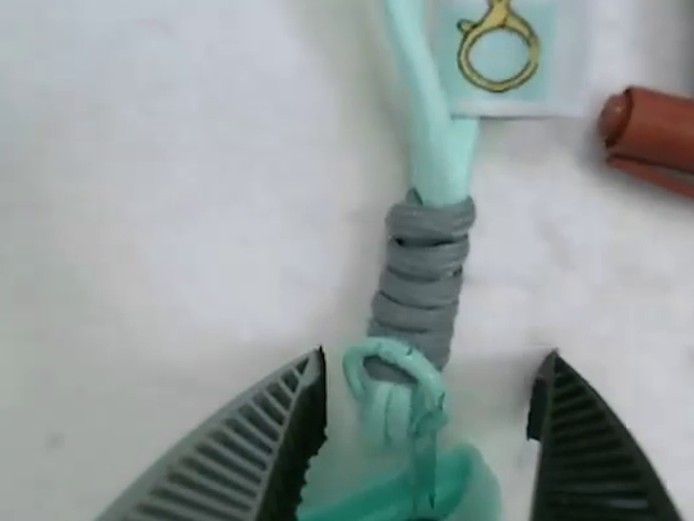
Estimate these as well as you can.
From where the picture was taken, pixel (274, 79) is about 13.0 cm away.
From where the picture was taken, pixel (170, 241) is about 14.4 cm away.
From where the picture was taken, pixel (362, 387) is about 13.4 cm away.
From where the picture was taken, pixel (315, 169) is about 13.4 cm away.
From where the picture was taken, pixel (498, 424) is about 14.1 cm away.
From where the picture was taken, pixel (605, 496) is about 8.5 cm away.
